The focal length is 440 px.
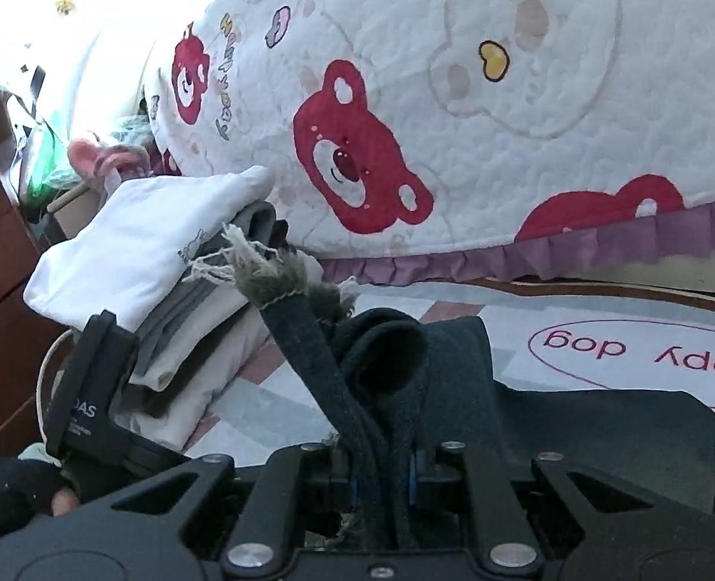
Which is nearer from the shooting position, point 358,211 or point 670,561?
point 670,561

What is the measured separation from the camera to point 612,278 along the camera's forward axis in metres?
0.393

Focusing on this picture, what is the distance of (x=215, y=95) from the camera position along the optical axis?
73.3 centimetres

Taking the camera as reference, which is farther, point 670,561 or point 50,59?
point 50,59

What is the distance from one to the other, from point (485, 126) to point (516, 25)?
11.3 centimetres

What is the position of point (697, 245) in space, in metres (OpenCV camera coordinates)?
(0.299, -0.047, 0.310)

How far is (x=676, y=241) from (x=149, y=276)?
20.56 inches

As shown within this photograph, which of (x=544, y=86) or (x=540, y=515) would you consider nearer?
(x=540, y=515)

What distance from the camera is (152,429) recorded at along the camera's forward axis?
0.478 m

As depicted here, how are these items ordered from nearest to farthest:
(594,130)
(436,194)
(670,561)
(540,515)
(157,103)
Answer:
(670,561)
(540,515)
(594,130)
(436,194)
(157,103)

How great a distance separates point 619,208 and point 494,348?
18.1cm

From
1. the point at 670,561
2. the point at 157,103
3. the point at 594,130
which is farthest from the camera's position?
the point at 157,103

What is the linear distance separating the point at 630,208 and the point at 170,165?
3.023 feet

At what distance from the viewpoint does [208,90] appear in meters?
0.751

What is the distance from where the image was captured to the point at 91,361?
208 mm

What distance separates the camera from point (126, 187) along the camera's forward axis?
591mm

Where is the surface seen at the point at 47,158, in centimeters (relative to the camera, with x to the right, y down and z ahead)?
(-70.5, -31.3, 80.3)

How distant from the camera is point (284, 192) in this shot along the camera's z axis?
720mm

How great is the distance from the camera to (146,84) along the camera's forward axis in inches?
38.82

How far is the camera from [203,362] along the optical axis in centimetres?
52.8

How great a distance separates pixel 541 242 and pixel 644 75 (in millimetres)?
209

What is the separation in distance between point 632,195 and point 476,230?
0.190 meters

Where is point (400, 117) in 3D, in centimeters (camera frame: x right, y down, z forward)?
(4.7, -19.8, 48.3)
